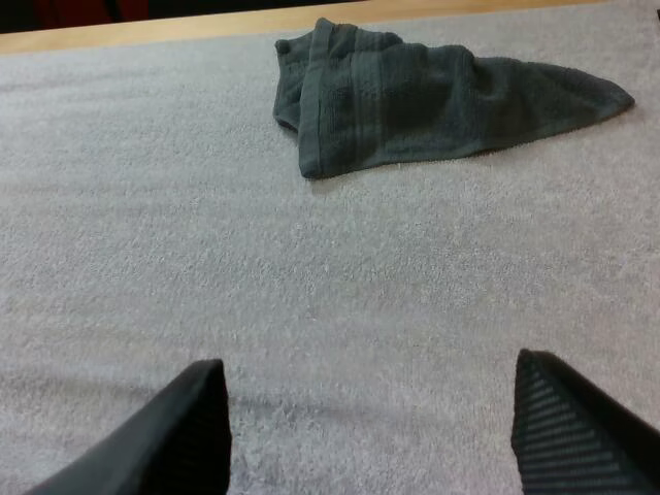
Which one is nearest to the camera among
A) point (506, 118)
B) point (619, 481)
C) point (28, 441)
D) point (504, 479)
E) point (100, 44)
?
point (619, 481)

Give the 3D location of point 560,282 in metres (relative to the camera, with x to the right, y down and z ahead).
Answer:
(0.144, 0.016, 0.409)

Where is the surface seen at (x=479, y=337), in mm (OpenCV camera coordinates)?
(88, 50, 389)

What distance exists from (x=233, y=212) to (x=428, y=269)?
0.590 feet

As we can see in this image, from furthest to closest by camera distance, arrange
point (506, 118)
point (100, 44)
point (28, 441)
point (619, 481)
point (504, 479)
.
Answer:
point (100, 44)
point (506, 118)
point (28, 441)
point (504, 479)
point (619, 481)

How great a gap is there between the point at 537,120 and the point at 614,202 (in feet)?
0.320

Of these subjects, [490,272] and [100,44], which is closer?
[490,272]

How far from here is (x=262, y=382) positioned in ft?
1.310

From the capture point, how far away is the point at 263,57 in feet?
2.251

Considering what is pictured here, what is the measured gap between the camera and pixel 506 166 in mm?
500

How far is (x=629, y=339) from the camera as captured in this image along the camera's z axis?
367mm

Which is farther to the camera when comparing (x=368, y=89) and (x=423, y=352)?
(x=368, y=89)

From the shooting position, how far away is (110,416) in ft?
1.324

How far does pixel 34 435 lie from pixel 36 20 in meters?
1.339

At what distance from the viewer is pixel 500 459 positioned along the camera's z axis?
33.0 centimetres

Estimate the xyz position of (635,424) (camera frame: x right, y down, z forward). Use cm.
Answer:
(4.2, 2.4, 8.9)

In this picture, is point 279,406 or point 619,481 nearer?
point 619,481

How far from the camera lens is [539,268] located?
0.421 m

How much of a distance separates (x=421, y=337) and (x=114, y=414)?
20.1 centimetres

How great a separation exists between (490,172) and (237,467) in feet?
0.962

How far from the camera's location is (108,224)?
54.8 cm

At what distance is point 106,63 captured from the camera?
72.9cm

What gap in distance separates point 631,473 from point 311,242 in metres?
0.413
